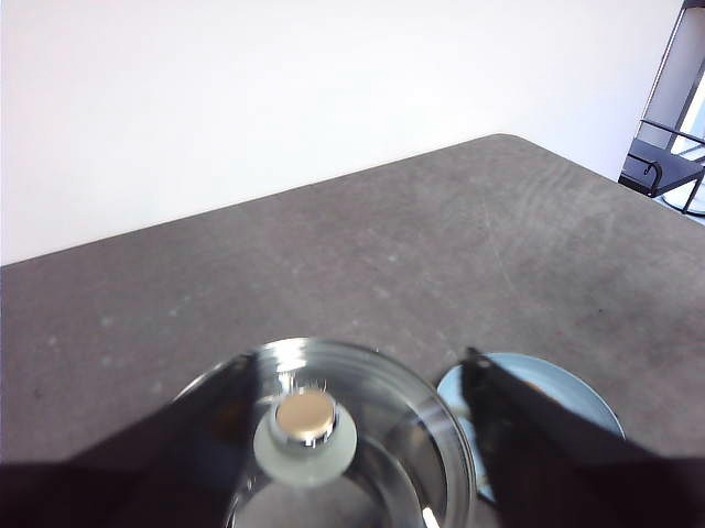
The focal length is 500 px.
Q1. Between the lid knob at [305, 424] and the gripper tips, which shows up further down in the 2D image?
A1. the lid knob at [305, 424]

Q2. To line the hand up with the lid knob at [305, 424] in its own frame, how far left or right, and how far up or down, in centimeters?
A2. 3.5 cm to the left / 13.4 cm down

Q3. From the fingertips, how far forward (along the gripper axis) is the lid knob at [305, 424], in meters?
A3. 0.147 m

